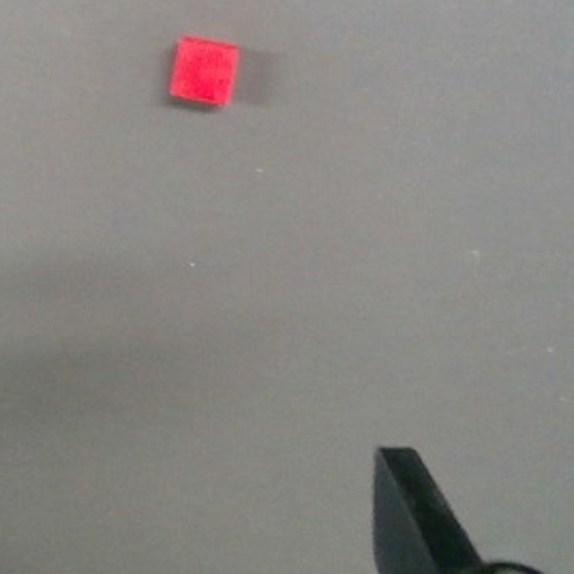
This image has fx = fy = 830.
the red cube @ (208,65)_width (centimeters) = 4
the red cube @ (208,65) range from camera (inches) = 20
